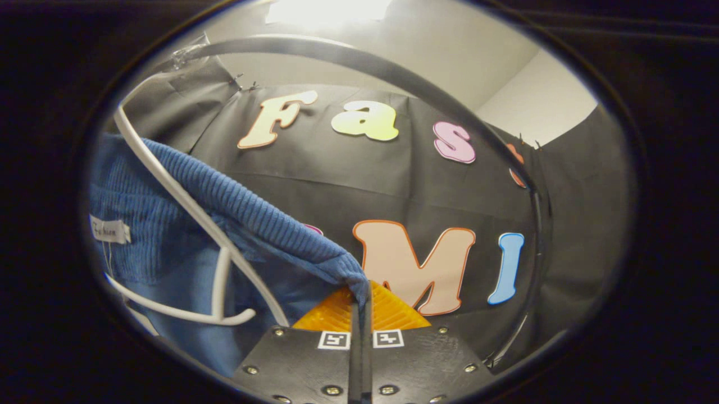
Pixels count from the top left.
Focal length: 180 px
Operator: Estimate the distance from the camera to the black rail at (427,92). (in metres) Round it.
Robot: 0.09 m
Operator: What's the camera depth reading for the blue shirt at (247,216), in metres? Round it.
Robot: 0.11 m
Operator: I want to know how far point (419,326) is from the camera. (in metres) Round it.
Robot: 0.07 m
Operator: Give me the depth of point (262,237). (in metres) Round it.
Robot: 0.12 m
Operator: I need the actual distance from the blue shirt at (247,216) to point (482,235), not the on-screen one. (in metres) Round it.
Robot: 0.57 m
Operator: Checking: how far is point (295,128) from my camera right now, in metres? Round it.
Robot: 0.53 m
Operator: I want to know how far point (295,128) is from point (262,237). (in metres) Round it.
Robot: 0.54 m
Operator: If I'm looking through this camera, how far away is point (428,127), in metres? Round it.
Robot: 0.62 m
